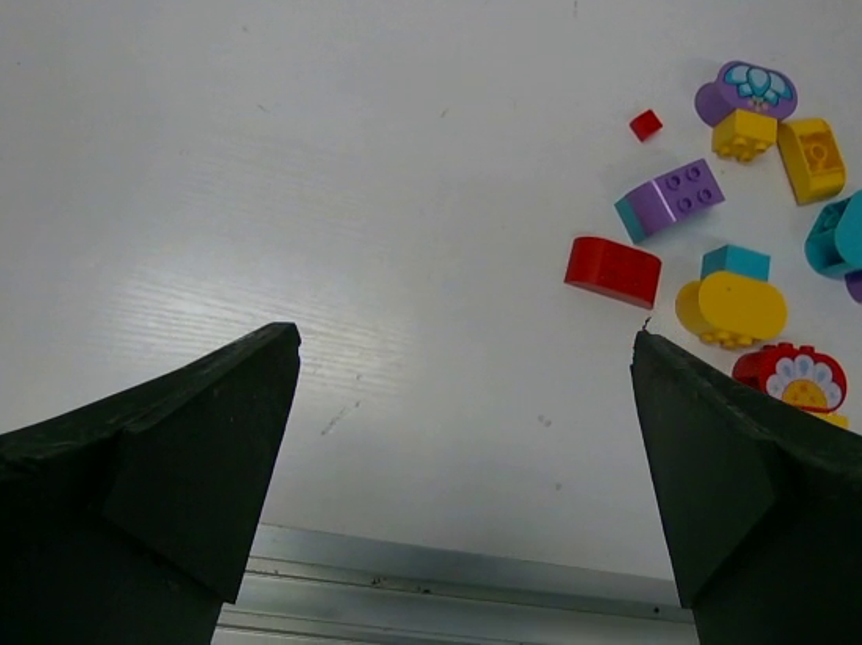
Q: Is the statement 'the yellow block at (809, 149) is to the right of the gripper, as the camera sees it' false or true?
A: true
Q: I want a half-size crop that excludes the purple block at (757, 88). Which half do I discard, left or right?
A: right
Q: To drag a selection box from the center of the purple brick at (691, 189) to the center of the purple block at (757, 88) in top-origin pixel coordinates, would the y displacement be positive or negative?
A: negative
